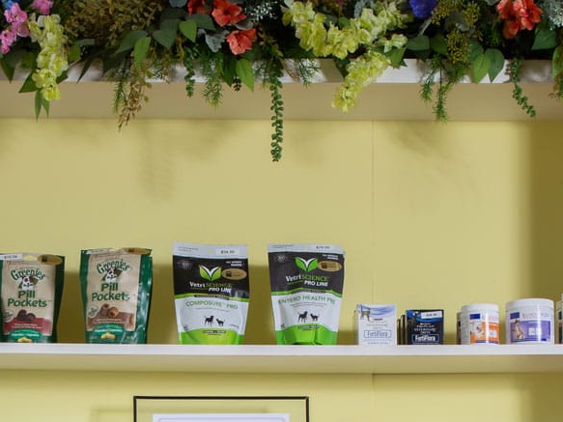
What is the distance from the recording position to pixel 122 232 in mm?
2503

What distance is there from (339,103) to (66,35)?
54 cm

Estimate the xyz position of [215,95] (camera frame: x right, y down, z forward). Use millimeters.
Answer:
(-126, -222, 2211)

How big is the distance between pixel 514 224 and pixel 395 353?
0.51 m

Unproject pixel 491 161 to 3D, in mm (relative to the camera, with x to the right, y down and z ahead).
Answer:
(462, -109, 2587)

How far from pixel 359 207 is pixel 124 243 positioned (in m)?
0.52

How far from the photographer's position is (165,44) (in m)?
2.14

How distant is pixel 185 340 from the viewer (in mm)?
2284

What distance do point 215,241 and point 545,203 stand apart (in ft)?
2.40

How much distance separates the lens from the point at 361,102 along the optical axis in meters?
2.45

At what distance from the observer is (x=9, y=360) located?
2.29m

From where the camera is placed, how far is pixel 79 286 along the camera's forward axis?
8.09ft

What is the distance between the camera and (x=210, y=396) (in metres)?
2.47

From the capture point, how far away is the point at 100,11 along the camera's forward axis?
7.22 ft

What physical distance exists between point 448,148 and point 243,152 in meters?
0.45

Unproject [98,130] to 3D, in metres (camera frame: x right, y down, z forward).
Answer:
(-0.40, -0.18, 2.52)

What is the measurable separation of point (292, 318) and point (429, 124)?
0.59 meters

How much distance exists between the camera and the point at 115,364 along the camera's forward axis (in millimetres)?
2337
